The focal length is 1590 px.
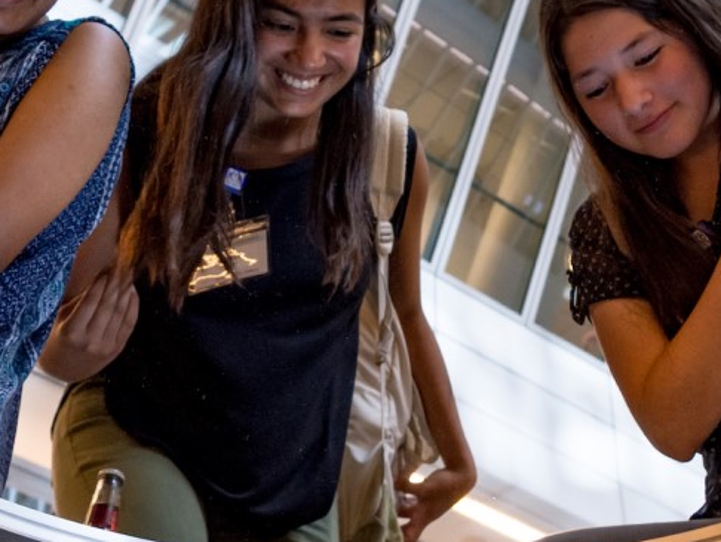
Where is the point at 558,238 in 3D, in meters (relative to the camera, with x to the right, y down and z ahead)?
(0.45, -0.07, 3.61)

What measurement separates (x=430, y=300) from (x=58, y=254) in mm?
1129

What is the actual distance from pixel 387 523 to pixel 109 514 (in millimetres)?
441

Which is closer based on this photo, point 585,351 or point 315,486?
point 315,486

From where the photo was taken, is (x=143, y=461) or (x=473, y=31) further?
(x=473, y=31)

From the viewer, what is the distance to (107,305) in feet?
6.16

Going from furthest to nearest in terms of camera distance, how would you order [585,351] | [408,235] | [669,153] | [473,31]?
[473,31] → [585,351] → [408,235] → [669,153]

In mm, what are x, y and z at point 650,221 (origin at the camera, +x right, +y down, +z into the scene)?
(312, -52, 1687)

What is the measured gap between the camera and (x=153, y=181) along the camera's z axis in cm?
188

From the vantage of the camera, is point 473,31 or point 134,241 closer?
point 134,241

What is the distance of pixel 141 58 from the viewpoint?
3.54 metres

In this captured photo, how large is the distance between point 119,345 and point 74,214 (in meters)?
0.36

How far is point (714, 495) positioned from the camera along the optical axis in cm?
165

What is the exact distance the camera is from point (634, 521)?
1764mm

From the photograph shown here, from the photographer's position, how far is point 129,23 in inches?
149

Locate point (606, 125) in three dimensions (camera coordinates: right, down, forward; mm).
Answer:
(269, -159, 1717)

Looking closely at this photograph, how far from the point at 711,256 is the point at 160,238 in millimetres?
632

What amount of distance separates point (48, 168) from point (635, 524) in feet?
2.23

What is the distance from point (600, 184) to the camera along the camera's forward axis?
5.72 feet

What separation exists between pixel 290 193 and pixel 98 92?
45cm

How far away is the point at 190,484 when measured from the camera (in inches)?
73.8

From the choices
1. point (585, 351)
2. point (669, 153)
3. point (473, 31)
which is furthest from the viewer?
point (473, 31)

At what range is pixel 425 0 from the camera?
4.81m
